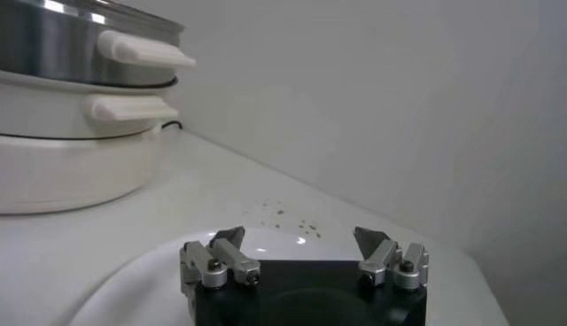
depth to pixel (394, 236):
49.7 cm.
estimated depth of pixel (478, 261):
51.2 cm.
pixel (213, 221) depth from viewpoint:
38.8 cm.
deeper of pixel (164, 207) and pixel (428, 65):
Pixel (428, 65).
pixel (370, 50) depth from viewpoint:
49.5 cm.
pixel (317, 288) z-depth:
14.4 cm.
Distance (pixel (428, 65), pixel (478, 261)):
35.1 cm.
